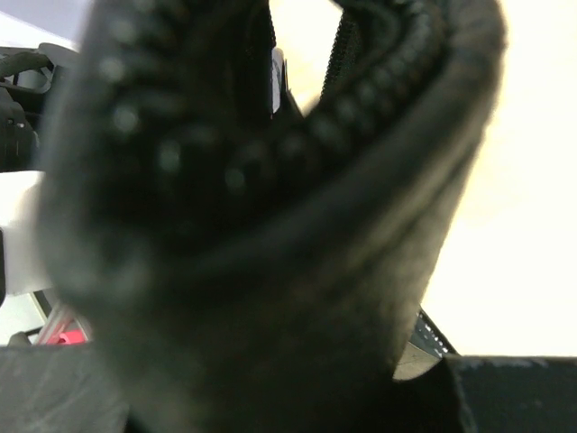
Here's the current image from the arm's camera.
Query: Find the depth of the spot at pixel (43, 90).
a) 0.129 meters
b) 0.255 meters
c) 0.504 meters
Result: b) 0.255 meters
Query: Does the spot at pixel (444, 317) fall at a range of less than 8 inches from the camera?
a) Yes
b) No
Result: b) No
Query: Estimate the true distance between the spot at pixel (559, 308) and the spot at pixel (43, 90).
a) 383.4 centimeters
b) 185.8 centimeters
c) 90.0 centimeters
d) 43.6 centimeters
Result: d) 43.6 centimeters
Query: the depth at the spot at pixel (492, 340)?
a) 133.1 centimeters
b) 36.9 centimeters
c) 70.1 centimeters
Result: b) 36.9 centimeters
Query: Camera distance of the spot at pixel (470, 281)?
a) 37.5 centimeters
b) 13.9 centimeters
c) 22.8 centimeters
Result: a) 37.5 centimeters
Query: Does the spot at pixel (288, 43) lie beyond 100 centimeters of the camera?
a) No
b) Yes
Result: a) No
